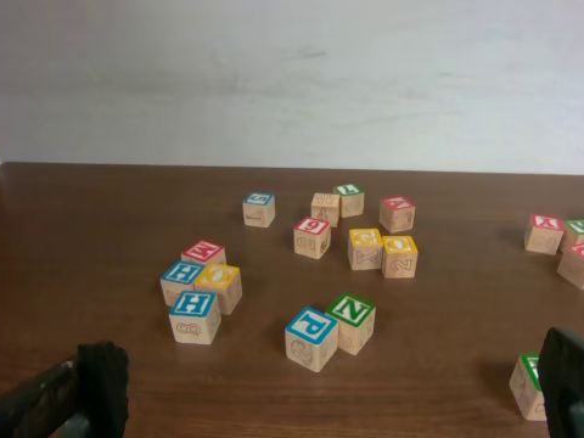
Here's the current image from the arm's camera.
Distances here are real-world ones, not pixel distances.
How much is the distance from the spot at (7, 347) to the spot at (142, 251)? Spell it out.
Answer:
One hundred forty-six millimetres
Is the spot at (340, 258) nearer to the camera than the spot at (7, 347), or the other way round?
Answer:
The spot at (7, 347)
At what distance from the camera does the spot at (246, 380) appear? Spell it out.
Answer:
Two hundred ninety millimetres
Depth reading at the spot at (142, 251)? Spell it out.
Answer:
Four hundred forty-one millimetres
